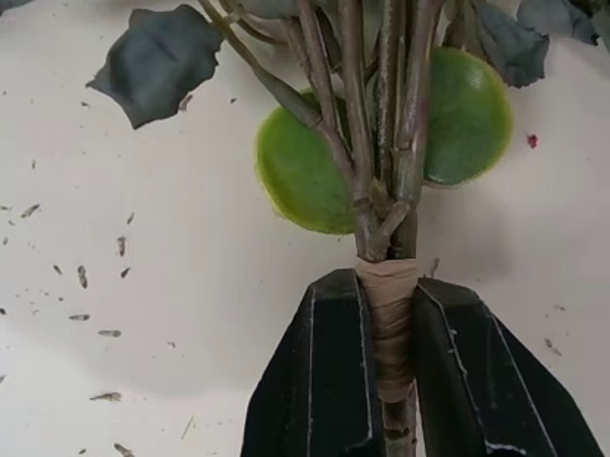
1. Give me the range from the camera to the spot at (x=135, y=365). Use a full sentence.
The distance from the camera to the spot at (x=135, y=365) is 127 millimetres.
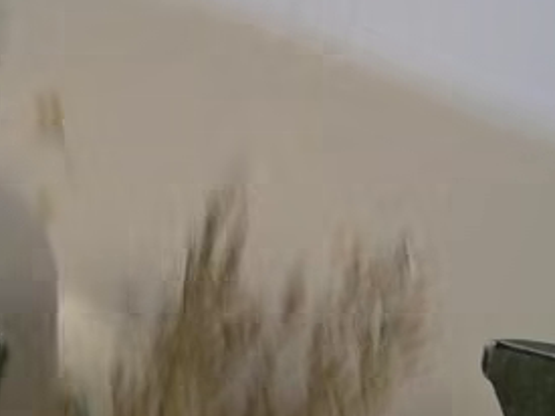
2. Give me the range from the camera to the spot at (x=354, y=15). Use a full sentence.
The distance from the camera to the spot at (x=354, y=15) is 694 millimetres.
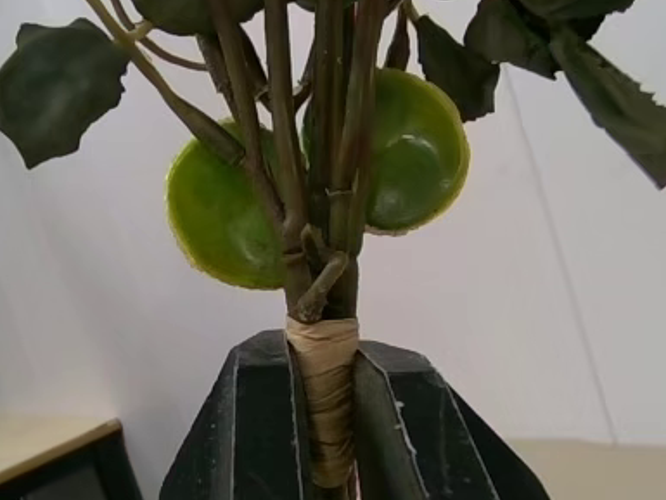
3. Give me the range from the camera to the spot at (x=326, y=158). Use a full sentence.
The distance from the camera to the spot at (x=326, y=158) is 95 millimetres.
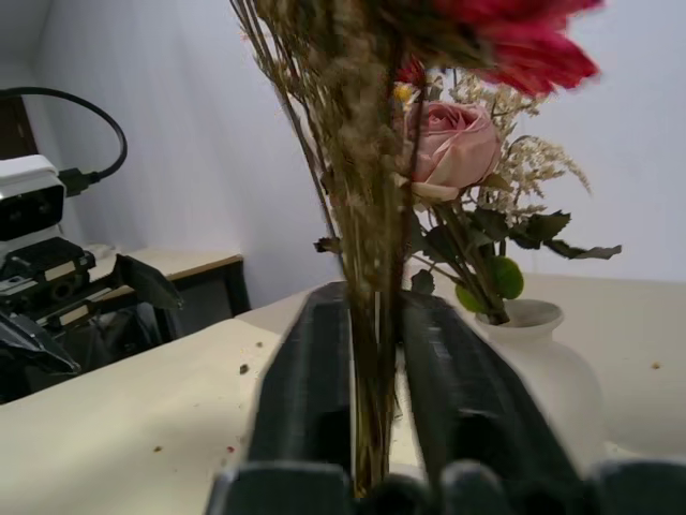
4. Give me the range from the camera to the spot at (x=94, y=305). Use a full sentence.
The distance from the camera to the spot at (x=94, y=305) is 290 millimetres.
